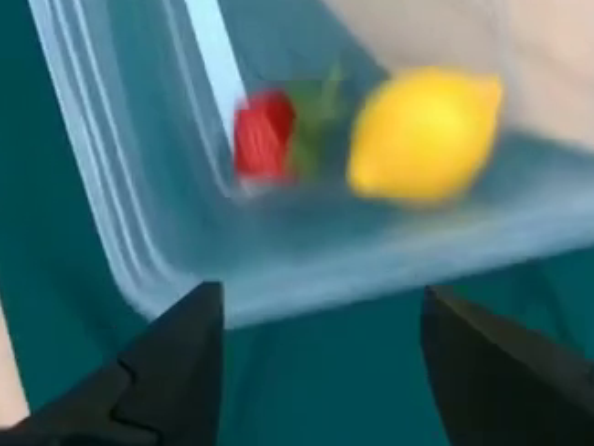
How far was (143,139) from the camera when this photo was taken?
0.229m

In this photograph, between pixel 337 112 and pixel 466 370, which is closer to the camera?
pixel 466 370

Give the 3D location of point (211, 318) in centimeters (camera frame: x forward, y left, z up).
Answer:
(8.9, 1.3, -1.4)

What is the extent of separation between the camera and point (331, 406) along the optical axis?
246 mm

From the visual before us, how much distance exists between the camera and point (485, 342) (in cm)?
8.6

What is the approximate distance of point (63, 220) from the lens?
0.235m

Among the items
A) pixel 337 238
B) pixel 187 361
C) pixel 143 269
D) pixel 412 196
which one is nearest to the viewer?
pixel 187 361

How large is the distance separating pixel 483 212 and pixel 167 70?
12.9 cm

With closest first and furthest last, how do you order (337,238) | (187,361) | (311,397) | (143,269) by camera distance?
1. (187,361)
2. (143,269)
3. (337,238)
4. (311,397)

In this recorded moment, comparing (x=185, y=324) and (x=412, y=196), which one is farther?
(x=412, y=196)

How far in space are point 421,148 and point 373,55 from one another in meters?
0.057

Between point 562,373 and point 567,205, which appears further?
point 567,205

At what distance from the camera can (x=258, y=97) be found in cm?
22.4

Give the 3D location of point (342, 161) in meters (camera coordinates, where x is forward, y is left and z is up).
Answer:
(0.231, -0.017, 0.024)

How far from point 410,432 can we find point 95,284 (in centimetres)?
14.2

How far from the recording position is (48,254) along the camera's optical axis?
237mm

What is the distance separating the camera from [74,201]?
234mm

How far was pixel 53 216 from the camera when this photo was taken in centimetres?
23.4

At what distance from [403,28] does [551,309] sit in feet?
0.396

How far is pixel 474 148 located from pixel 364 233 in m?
0.048

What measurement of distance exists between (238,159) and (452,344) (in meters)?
0.140

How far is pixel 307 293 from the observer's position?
0.567ft

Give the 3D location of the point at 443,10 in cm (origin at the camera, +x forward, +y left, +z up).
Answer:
(22.3, -5.4, 7.9)
